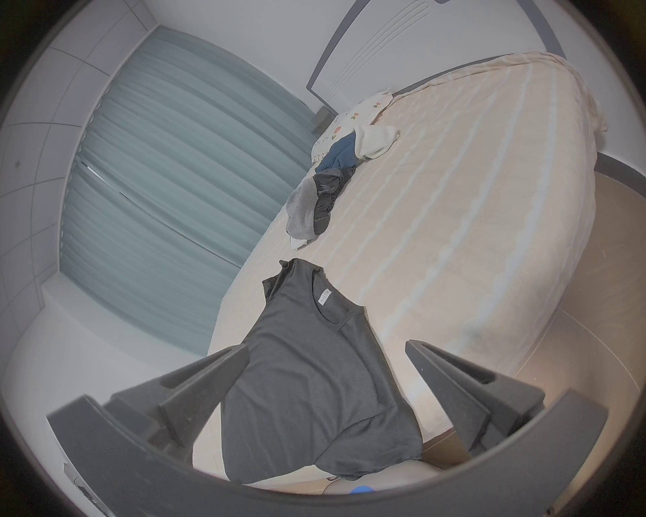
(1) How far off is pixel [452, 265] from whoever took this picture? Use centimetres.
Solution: roughly 18.0 cm
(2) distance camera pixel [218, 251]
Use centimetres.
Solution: roughly 163.1 cm
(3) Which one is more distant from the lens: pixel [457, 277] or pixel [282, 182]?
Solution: pixel [282, 182]
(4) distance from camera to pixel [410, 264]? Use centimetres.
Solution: roughly 23.0 cm
